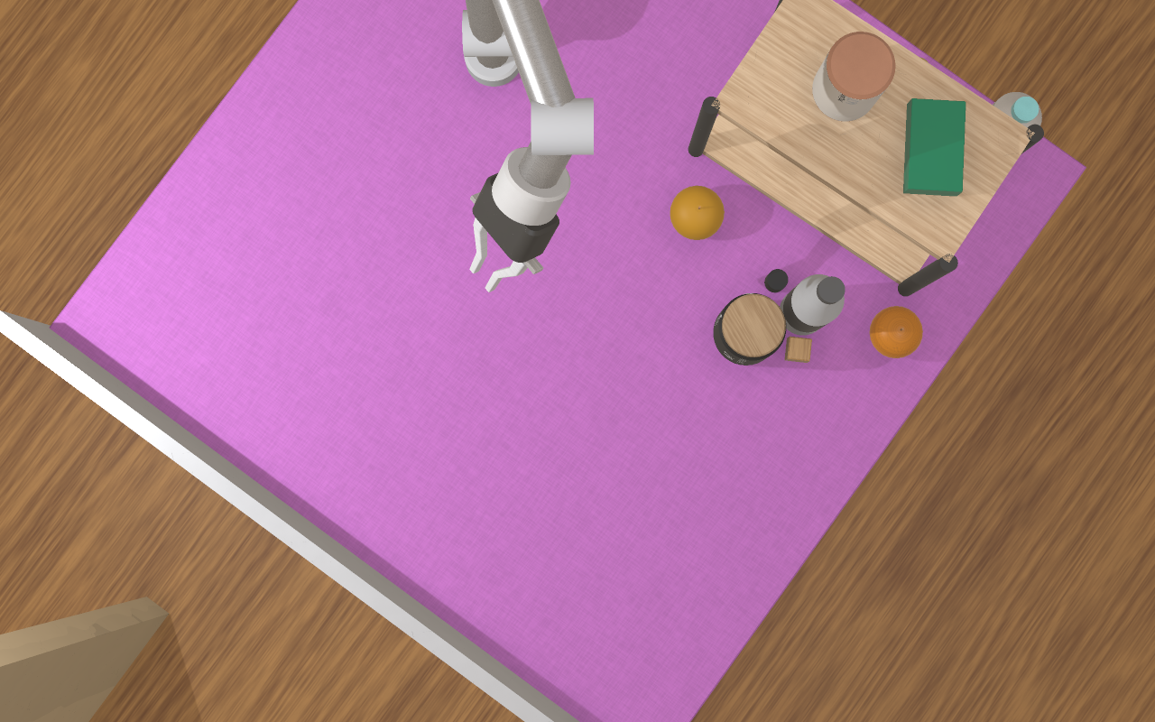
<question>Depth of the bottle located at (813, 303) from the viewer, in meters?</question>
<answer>Somewhere near 1.81 m.</answer>
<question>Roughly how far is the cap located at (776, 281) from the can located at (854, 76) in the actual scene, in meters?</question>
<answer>About 0.37 m, straight-line.</answer>
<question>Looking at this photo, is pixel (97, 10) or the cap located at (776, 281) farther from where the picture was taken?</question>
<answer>That's pixel (97, 10).</answer>
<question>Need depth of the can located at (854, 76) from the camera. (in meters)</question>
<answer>It's about 1.66 m away.</answer>
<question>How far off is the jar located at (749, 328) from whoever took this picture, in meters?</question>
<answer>1.88 m.</answer>
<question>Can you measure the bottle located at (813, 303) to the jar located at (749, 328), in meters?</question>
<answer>About 0.10 m.</answer>
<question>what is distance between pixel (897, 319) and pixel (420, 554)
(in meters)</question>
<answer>Straight line: 0.67 m.</answer>
